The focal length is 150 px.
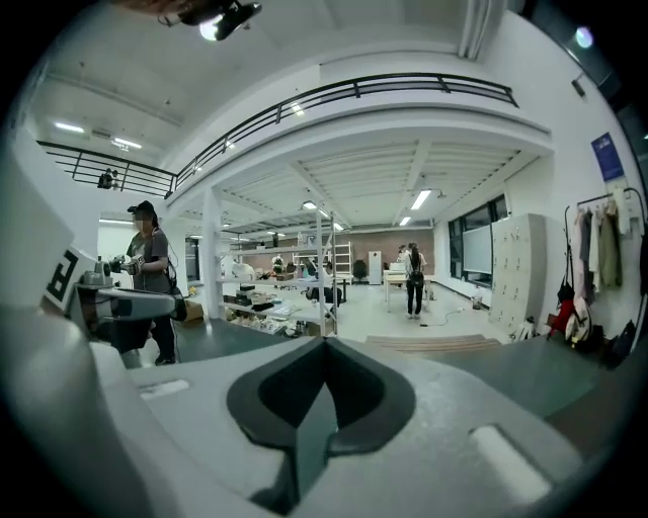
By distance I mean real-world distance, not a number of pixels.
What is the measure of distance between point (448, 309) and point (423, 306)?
61.9 cm

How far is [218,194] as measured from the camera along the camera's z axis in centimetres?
236.9

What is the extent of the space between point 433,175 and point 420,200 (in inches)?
24.53

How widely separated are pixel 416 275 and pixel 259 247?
9.348 feet

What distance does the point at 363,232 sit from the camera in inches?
229.23

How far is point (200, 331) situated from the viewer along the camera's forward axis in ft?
5.94

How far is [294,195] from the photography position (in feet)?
11.63

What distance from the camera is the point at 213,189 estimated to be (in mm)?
2252

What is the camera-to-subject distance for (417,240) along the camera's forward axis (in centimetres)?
532.9

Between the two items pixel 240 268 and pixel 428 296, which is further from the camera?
pixel 428 296

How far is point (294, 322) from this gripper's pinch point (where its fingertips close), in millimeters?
2736

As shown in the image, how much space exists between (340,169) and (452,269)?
505.5 cm

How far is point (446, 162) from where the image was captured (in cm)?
201.4

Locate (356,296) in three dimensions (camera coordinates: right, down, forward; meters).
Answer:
(1.063, 1.175, 4.953)

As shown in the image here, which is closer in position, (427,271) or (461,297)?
(461,297)

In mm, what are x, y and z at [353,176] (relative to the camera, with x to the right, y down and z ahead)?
(582, -1701, 2816)

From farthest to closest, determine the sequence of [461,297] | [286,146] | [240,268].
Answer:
[461,297], [240,268], [286,146]

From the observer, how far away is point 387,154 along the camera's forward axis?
2.06 metres

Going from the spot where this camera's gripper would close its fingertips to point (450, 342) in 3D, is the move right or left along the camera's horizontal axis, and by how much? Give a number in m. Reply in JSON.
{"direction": "right", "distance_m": 1.681}

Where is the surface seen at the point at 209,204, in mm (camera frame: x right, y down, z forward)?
(-2018, -991, 2225)

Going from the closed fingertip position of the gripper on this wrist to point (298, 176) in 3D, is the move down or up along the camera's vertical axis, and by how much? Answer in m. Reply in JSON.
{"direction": "up", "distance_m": 1.505}

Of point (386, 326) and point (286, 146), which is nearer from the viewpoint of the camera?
point (286, 146)

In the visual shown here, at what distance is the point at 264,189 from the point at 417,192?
12.072 ft

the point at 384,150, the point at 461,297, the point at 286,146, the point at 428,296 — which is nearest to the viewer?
the point at 286,146

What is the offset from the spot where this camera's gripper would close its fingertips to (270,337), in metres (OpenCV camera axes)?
(-0.707, 0.955, 1.752)

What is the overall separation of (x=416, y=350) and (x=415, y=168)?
2.80 meters

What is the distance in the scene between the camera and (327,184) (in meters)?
3.13
